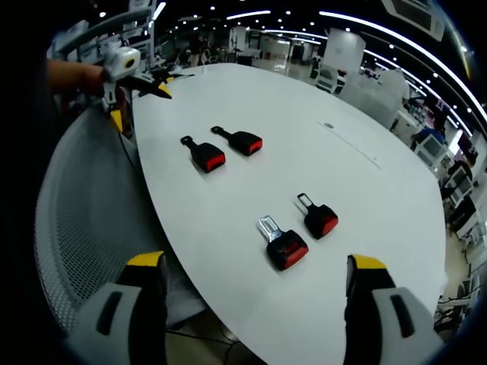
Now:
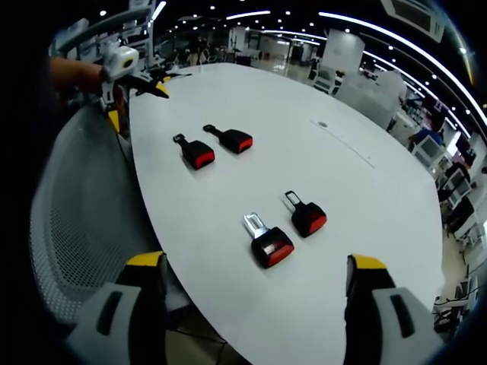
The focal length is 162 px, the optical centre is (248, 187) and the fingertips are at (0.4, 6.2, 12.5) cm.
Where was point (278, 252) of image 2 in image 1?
[293, 254]
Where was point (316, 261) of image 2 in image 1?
[328, 262]
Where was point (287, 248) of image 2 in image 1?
[302, 250]
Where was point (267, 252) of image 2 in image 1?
[283, 255]
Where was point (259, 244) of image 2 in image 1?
[274, 247]
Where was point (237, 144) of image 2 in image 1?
[247, 147]
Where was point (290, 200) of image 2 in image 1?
[302, 202]
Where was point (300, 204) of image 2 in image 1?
[313, 206]
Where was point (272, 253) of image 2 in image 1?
[288, 256]
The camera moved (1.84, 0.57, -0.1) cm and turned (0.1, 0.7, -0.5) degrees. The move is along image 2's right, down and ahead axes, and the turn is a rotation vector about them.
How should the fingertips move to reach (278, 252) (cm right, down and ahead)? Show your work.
Same point in image 1: (293, 254)
Lens distortion: too large to triangulate
Depth by eye ~ 20.3 cm
Right of the camera ~ 4.0 cm
Down from the camera ~ 8.8 cm
From the fingertips = (right, down, depth) - fingertips = (4.0, 8.8, 20.3) - (0.4, 6.2, 12.5) = (3.6, 2.6, 7.8) cm
Is that point where the fingertips would close? no
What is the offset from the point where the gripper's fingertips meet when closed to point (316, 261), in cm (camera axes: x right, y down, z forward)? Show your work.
Same point in image 1: (328, 262)
Lens distortion: too large to triangulate
Depth by eye ~ 21.8 cm
Right of the camera ~ 10.6 cm
Down from the camera ~ 11.6 cm
From the fingertips = (right, down, depth) - fingertips = (10.6, 11.6, 21.8) - (0.4, 6.2, 12.5) = (10.2, 5.4, 9.3) cm
Is that point where the fingertips would close? no
